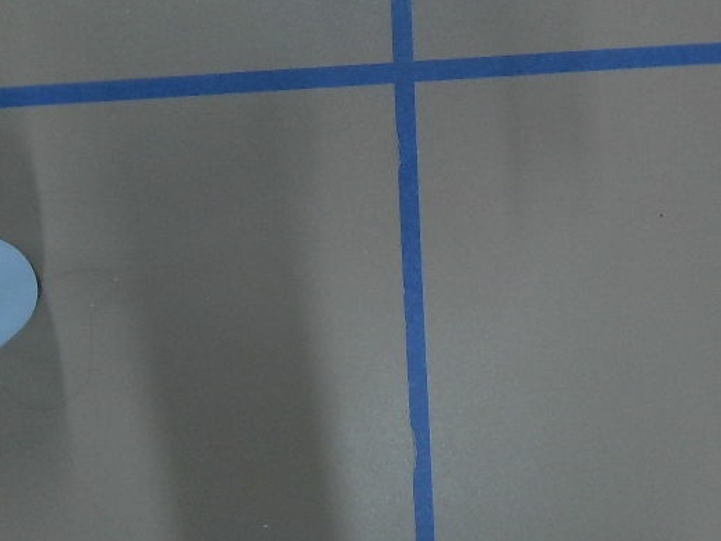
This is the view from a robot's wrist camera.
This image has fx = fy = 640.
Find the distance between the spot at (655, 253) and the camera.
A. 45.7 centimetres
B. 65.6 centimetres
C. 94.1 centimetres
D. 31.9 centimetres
D

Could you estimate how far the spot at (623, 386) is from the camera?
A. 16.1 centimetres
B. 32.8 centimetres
B

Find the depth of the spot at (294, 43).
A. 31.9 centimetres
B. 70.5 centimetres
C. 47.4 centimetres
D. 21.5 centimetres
A

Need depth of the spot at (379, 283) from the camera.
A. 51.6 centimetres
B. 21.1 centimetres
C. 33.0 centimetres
C

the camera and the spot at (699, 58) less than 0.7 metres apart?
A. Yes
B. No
A

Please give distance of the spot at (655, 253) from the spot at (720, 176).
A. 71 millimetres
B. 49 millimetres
B

